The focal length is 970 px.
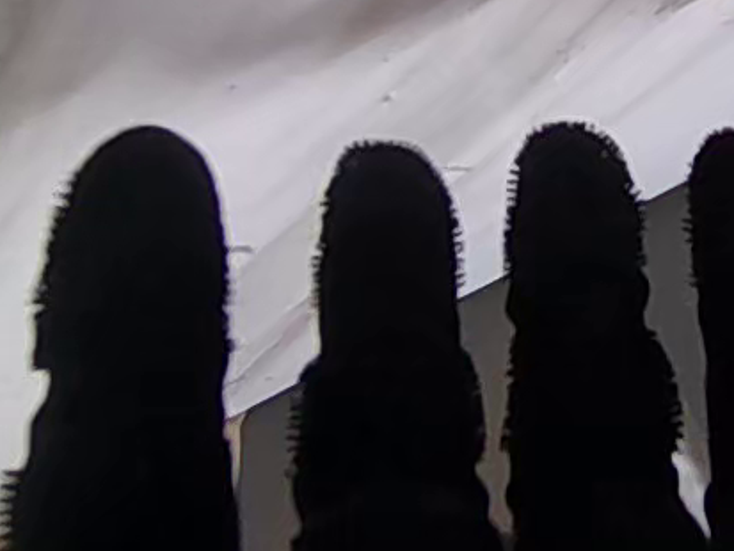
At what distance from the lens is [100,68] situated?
16.7 centimetres

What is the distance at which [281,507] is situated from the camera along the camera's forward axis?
1.727 ft

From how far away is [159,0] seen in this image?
15.4 cm

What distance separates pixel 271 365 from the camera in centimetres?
44.8

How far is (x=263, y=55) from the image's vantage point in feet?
0.595

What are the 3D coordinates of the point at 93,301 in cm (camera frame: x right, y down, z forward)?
(-2.4, 0.2, 9.6)

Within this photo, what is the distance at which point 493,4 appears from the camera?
192mm

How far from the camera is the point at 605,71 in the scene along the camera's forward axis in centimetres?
25.6

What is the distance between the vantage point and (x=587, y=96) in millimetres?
271

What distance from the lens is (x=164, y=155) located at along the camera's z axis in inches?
4.11
